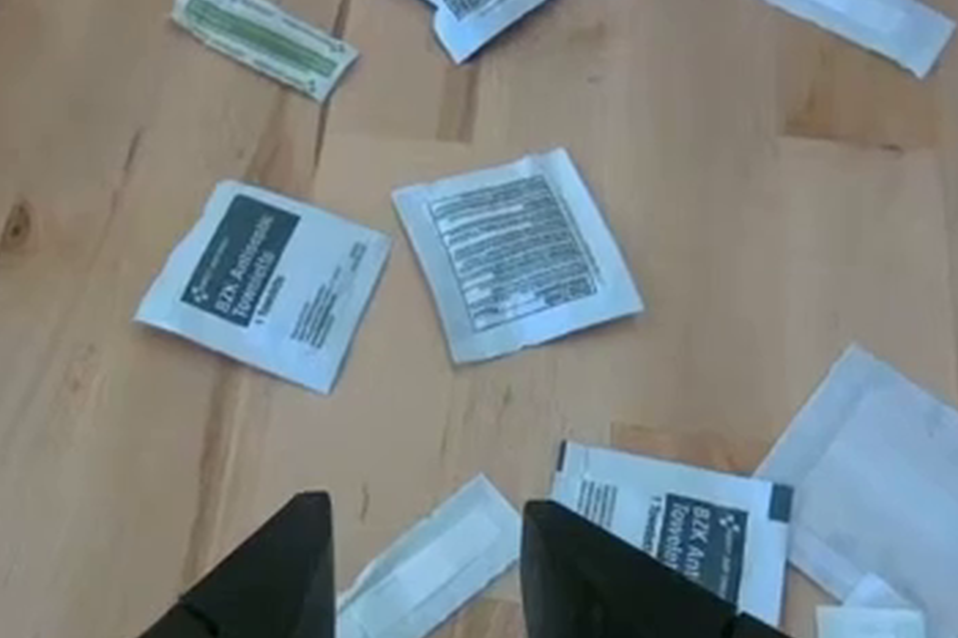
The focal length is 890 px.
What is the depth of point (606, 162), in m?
0.252
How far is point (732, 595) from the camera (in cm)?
20.7
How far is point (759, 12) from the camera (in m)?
0.268
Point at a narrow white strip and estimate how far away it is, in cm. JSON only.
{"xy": [414, 581], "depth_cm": 21.3}
